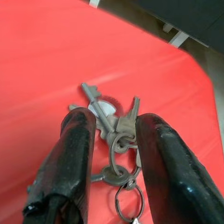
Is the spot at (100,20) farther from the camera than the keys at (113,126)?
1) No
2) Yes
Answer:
2
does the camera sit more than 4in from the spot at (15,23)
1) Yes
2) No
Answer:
1
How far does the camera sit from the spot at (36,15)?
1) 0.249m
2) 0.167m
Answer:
2
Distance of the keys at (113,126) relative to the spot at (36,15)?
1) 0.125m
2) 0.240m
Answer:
1
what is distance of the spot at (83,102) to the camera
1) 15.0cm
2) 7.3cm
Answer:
1
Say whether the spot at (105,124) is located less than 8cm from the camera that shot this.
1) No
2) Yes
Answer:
1
